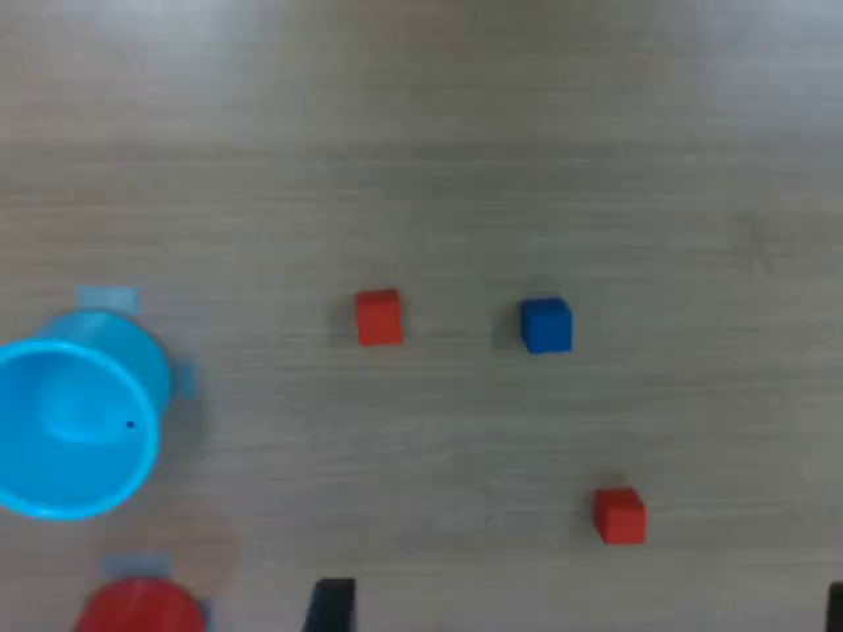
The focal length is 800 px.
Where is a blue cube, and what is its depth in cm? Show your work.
Position in the image: (545, 316)
Edge pixels: (545, 298), (548, 352)
Size in the image = sqrt((548 - 545)^2 + (352 - 298)^2) = 54 px
Actual size ≈ 3.4 cm
Distance = focal length * actual size / size in the image = 800 * 3.4 / 54 = 50.4 cm
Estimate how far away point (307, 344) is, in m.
0.48
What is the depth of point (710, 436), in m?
0.52
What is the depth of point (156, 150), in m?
0.44
